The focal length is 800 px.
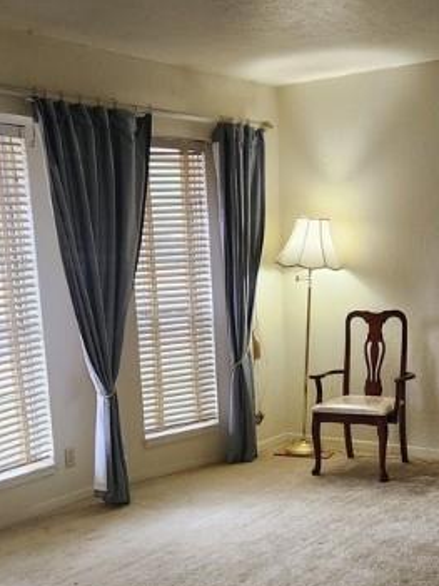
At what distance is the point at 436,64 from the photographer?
5069mm

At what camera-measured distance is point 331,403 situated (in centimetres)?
499

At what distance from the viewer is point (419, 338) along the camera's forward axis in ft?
17.2

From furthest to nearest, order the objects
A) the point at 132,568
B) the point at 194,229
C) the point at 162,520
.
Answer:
the point at 194,229 > the point at 162,520 > the point at 132,568

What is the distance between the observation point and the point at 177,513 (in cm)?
431

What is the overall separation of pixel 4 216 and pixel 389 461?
9.44 feet

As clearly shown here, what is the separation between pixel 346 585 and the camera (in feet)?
10.8

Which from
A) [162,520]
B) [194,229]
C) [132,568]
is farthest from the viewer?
[194,229]

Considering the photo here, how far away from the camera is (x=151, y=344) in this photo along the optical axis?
4907mm

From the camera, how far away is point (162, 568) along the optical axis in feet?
11.7

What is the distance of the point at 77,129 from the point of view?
14.2 feet

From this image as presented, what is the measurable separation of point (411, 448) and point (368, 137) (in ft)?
6.83

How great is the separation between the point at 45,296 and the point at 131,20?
4.67ft

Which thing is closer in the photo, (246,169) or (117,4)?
(117,4)

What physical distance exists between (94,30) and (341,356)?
2682 mm

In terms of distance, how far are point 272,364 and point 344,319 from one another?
633 mm

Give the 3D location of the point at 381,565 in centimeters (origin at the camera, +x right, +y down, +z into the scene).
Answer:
(74, 124, 349)

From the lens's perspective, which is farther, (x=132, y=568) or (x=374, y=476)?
(x=374, y=476)

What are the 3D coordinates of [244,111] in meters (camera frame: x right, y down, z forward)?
(0.17, -1.19, 5.50)

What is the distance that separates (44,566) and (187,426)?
5.57ft

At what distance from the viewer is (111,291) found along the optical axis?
14.6 feet

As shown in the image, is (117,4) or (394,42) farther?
(394,42)

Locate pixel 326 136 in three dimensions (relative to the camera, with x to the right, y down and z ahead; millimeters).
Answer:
(728, -1044, 5574)
